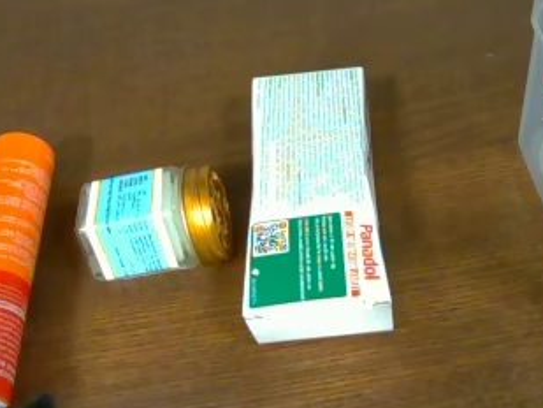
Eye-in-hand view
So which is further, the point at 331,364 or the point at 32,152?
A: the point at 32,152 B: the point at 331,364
A: the point at 32,152
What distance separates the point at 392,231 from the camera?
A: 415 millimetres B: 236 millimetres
B: 236 millimetres
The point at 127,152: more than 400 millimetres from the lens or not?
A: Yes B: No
B: No
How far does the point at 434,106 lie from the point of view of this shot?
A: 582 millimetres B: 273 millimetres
B: 273 millimetres
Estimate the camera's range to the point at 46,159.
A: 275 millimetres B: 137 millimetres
A: 275 millimetres
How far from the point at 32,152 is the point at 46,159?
7 millimetres
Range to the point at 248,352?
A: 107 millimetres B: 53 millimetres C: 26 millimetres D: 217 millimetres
D: 217 millimetres
